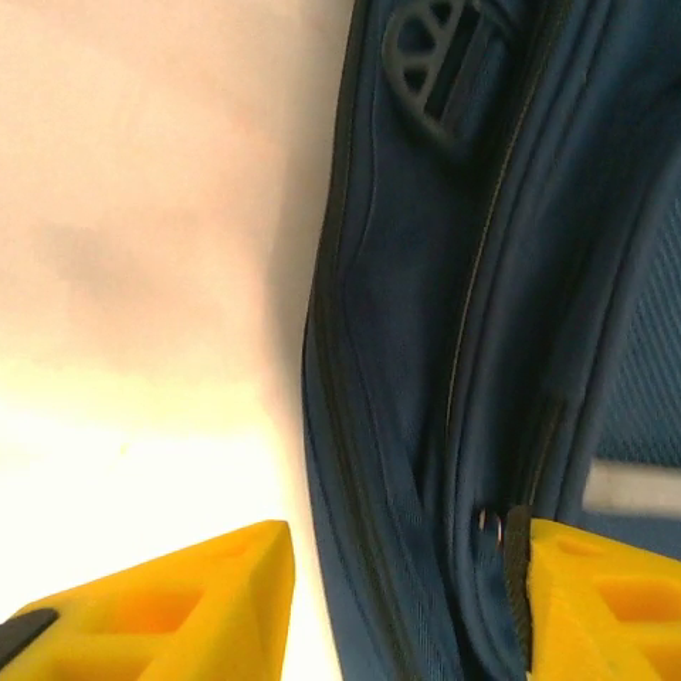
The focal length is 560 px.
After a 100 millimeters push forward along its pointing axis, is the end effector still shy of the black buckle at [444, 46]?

No.

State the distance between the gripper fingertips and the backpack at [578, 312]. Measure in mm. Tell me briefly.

70 millimeters, roughly.

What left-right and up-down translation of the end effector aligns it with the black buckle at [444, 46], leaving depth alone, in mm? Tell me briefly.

Slide 9 millimeters right and 76 millimeters up.

